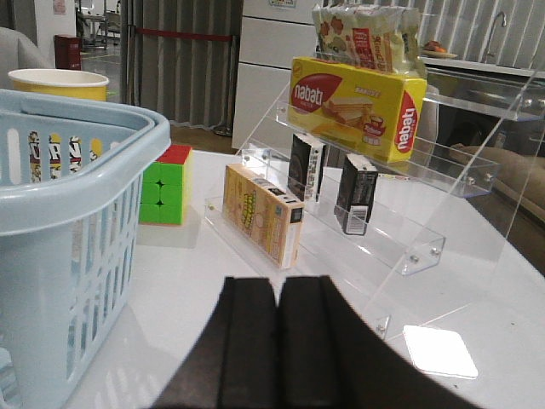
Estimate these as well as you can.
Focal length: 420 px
Say which is nearer to the lens: the spot at pixel (254, 154) or the yellow carton located at (262, 214).
the yellow carton located at (262, 214)
Quick one: depth of the nabati box located at (358, 102)?
about 48.4 centimeters
Tell me how far into the scene the spot at pixel (27, 338) sits, measured from the camera.
about 24.7 centimeters
How far off is the spot at pixel (449, 271) from whoever took this picture?
about 56.0 centimeters
Estimate how far from the lens the spot at pixel (365, 48) is.
about 51.5 centimeters
i need the depth for the spot at pixel (60, 357)
about 27.2 centimeters
